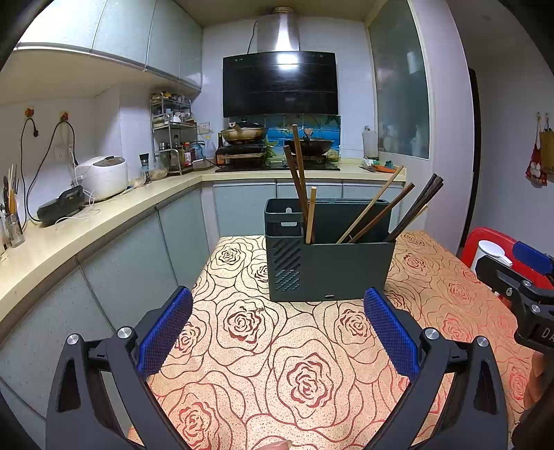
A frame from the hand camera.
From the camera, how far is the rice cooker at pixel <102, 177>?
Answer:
It's roughly 71.8 cm from the lens.
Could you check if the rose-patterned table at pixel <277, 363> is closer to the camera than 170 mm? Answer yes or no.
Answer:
no
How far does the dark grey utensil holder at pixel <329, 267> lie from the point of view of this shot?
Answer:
About 32.5 cm.
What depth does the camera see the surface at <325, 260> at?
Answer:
32.0 cm, roughly.
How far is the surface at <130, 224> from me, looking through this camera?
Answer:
That's 60.4 cm.
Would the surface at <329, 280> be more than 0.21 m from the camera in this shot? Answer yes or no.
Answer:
yes
